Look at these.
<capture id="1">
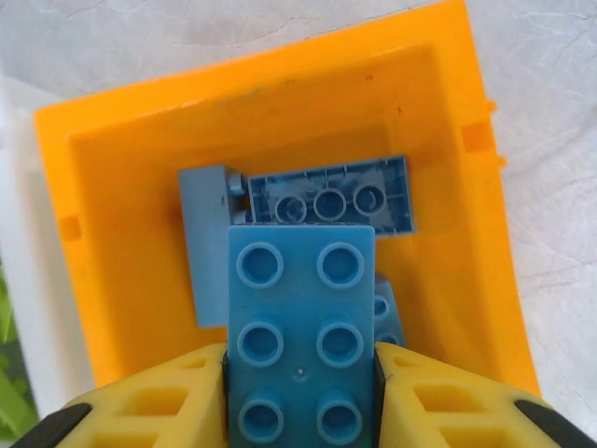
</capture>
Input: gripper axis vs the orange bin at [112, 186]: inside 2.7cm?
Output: nope
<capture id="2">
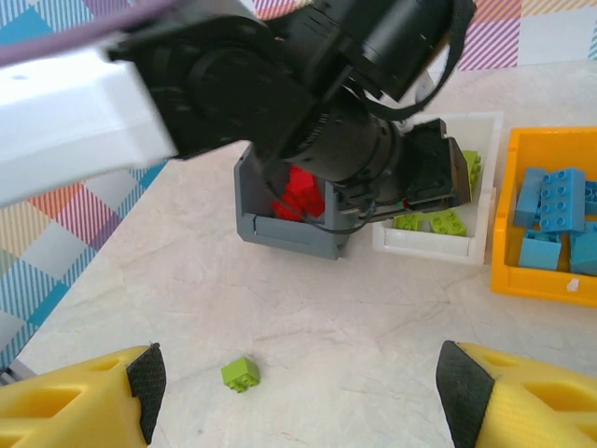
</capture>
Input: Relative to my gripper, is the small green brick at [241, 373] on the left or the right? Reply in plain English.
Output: To line up with the small green brick at [241, 373], the gripper must shift left.
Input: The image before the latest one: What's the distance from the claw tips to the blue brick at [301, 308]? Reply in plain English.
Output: From the end effector fingertips to the blue brick at [301, 308] it is 2.3cm.
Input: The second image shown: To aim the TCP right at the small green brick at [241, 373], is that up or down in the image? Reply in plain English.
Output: To line up on the small green brick at [241, 373], the camera view shows the gripper should go down.
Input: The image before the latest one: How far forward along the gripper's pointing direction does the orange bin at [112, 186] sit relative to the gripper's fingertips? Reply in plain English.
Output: Looking down the gripper's axis, the fingertips are behind the orange bin at [112, 186] by 3.9cm.
